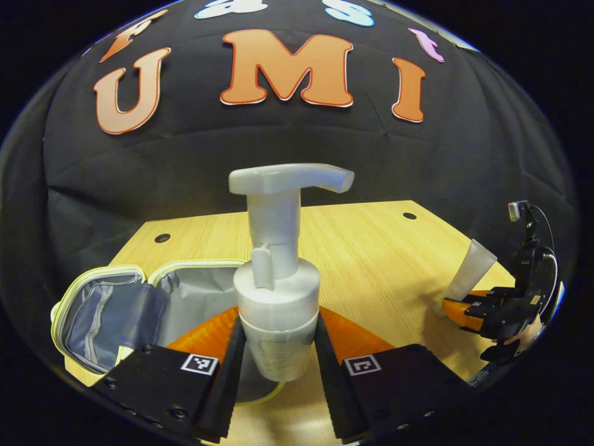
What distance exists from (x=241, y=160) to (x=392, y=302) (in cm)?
58.0

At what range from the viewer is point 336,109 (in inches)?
19.66

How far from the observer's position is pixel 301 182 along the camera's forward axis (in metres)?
0.08

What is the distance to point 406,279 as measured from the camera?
1.323 ft

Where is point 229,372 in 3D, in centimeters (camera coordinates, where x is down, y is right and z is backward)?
(7.6, -2.8, -6.0)

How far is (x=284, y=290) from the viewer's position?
0.09 m

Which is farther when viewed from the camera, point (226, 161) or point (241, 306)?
point (226, 161)

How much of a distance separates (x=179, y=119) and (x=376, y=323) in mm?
730

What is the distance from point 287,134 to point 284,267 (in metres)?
0.54

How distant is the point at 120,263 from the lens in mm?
418

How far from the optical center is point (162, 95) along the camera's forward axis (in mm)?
342

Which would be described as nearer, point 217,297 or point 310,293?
point 310,293

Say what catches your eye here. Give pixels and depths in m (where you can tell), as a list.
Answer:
- wooden table [368, 253]: 0.500 m
- yellow-rimmed suitcase [114, 306]
- white pump bottle [278, 272]: 0.092 m
- white tube [472, 270]

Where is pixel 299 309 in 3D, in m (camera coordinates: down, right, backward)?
(0.049, 0.002, -0.091)

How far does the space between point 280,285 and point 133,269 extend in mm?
416

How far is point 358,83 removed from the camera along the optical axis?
447 mm

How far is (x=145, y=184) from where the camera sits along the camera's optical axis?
517 millimetres
